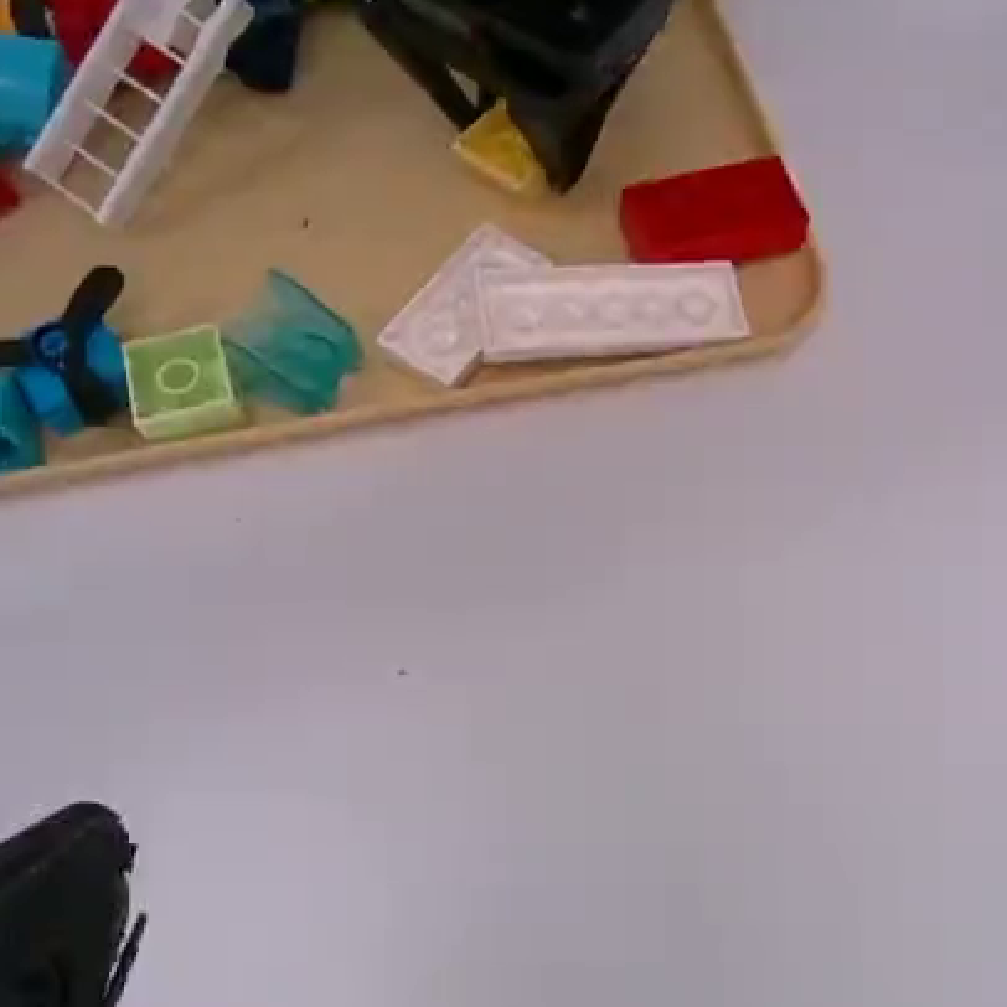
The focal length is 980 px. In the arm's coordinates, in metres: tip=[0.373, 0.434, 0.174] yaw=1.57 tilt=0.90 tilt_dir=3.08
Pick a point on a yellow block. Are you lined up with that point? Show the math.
Yellow block: at (502, 147)
Going straight down, the gripper lands at: (545, 926)
Gap right in the picture ≈ -0.021 m
Gap up in the picture ≈ 0.271 m
Picture right, in the arm's axes = (cos(yaw), sin(yaw)) = (cos(1.57), sin(1.57)) = (0.001, 1.000)
Picture up, in the arm's axes = (-sin(yaw), cos(yaw)) = (-1.000, 0.001)
Move = gap right × picture right + gap up × picture up = -0.021 × (0.001, 1.000) + 0.271 × (-1.000, 0.001) = (-0.271, -0.021) m
Target = tip + move = (0.373, 0.434) + (-0.271, -0.021) = (0.102, 0.413) m
Distance to move = √((-0.271)² + (-0.021)²) = 0.272 m
Lined up (within 0.02 m)? 0.272 ≥ 0.02, so no
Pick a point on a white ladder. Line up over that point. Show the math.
White ladder: at (142, 85)
Going straight down, the gripper lands at: (545, 926)
Gap right in the picture ≈ -0.158 m
Gap up in the picture ≈ 0.291 m
Picture right, in the arm's axes = (cos(yaw), sin(yaw)) = (cos(1.57), sin(1.57)) = (0.001, 1.000)
Picture up, in the arm's axes = (-sin(yaw), cos(yaw)) = (-1.000, 0.001)
Move = gap right × picture right + gap up × picture up = -0.158 × (0.001, 1.000) + 0.291 × (-1.000, 0.001) = (-0.291, -0.158) m
Target = tip + move = (0.373, 0.434) + (-0.291, -0.158) = (0.082, 0.276) m
Distance to move = √((-0.291)² + (-0.158)²) = 0.331 m
Lined up already (within 0.02 m)? 0.331 ≥ 0.02, so no
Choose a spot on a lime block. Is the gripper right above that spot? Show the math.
Lime block: at (184, 383)
Going straight down, the gripper lands at: (545, 926)
Gap right in the picture ≈ -0.122 m
Gap up in the picture ≈ 0.163 m
Picture right, in the arm's axes = (cos(yaw), sin(yaw)) = (cos(1.57), sin(1.57)) = (0.001, 1.000)
Picture up, in the arm's axes = (-sin(yaw), cos(yaw)) = (-1.000, 0.001)
Move = gap right × picture right + gap up × picture up = -0.122 × (0.001, 1.000) + 0.163 × (-1.000, 0.001) = (-0.163, -0.122) m
Target = tip + move = (0.373, 0.434) + (-0.163, -0.122) = (0.210, 0.312) m
Distance to move = √((-0.163)² + (-0.122)²) = 0.204 m
Lined up (within 0.02 m)? 0.204 ≥ 0.02, so no
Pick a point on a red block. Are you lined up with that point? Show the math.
Red block: at (715, 207)
Going straight down, the gripper lands at: (545, 926)
Gap right in the picture ≈ 0.059 m
Gap up in the picture ≈ 0.245 m
Picture right, in the arm's axes = (cos(yaw), sin(yaw)) = (cos(1.57), sin(1.57)) = (0.001, 1.000)
Picture up, in the arm's axes = (-sin(yaw), cos(yaw)) = (-1.000, 0.001)
Move = gap right × picture right + gap up × picture up = 0.059 × (0.001, 1.000) + 0.245 × (-1.000, 0.001) = (-0.245, 0.059) m
Target = tip + move = (0.373, 0.434) + (-0.245, 0.059) = (0.128, 0.493) m
Distance to move = √((-0.245)² + 0.059²) = 0.252 m
Lined up (within 0.02 m)? 0.252 ≥ 0.02, so no
